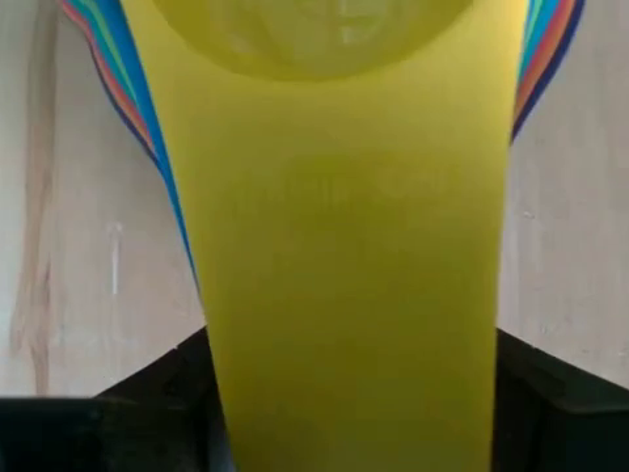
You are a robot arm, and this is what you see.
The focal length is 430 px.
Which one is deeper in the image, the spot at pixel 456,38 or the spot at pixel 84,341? spot at pixel 84,341
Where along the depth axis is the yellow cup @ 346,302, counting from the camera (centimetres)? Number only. 5.6
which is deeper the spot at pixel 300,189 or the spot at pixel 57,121 spot at pixel 57,121
